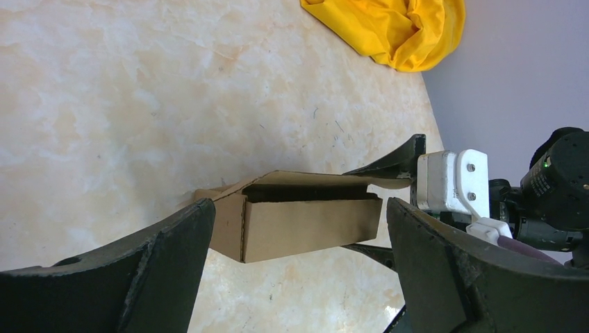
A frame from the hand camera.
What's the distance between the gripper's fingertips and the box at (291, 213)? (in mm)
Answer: 104 millimeters
